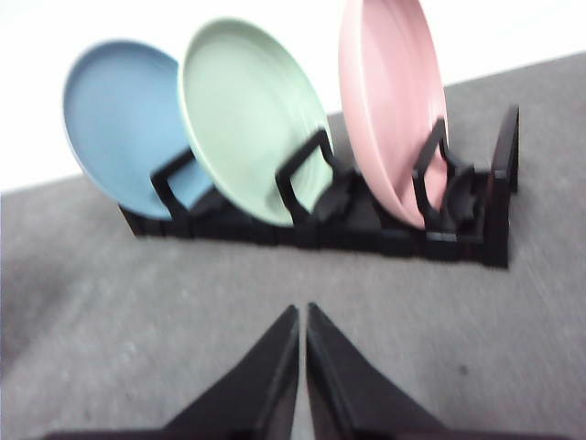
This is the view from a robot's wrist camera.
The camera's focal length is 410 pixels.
Query: What's the depth of the blue plate near (x=114, y=124) in this frame?
Result: approx. 45.6 cm
Query: What's the depth of the green plate near (x=248, y=114) in this frame?
Result: approx. 41.1 cm
Query: What's the depth of the pink plate near (x=385, y=102) in this frame?
Result: approx. 33.8 cm
Query: What's the depth of the point at (x=558, y=49) in this frame?
Result: approx. 65.2 cm
